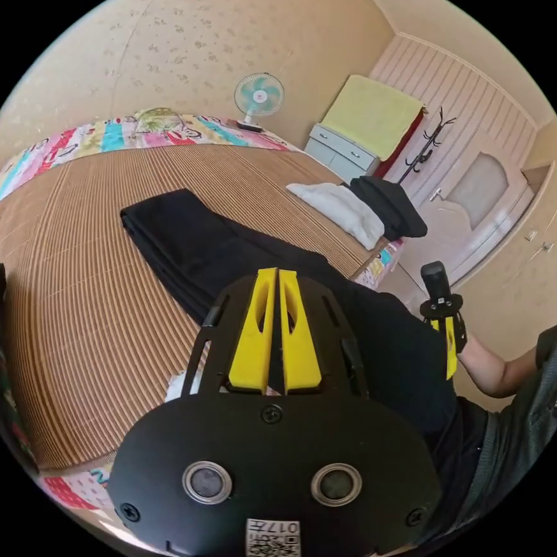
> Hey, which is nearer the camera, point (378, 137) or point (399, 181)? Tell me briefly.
Pretty sure it's point (378, 137).
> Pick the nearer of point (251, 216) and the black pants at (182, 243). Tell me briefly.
The black pants at (182, 243) is in front.
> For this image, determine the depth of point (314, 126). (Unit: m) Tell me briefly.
Point (314, 126) sits about 1.66 m away.
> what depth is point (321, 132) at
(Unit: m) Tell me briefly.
It's about 1.64 m away.
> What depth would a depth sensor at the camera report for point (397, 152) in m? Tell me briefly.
Somewhere near 1.46 m.
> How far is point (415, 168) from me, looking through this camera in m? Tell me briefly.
Roughly 1.43 m from the viewpoint.
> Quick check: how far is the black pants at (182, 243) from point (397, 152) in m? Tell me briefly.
About 2.33 m, straight-line.
